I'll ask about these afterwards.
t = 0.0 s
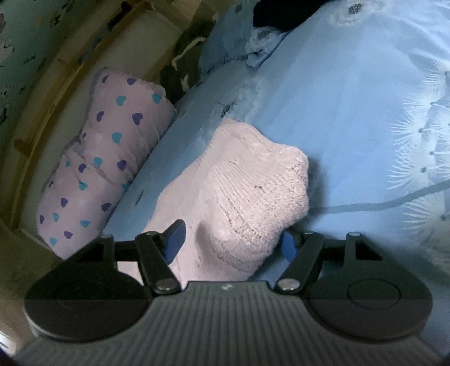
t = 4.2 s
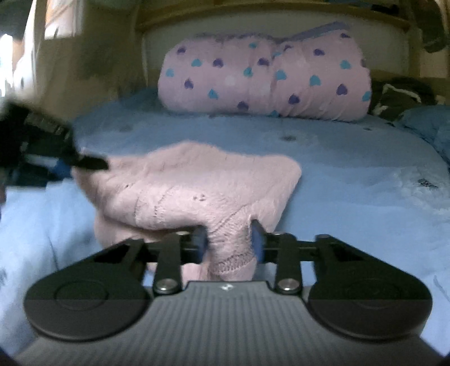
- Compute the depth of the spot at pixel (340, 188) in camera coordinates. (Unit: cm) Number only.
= 29.3
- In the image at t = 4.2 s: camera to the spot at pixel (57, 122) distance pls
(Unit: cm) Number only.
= 12.0
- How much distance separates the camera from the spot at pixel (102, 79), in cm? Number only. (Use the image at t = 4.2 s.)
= 104.4
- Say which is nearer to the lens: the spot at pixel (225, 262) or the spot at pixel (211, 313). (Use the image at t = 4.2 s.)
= spot at pixel (211, 313)
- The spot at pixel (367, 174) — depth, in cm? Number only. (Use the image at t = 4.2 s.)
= 32.5
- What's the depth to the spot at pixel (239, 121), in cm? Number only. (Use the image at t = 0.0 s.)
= 30.5
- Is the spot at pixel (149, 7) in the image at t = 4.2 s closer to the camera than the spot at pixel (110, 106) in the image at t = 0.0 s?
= No
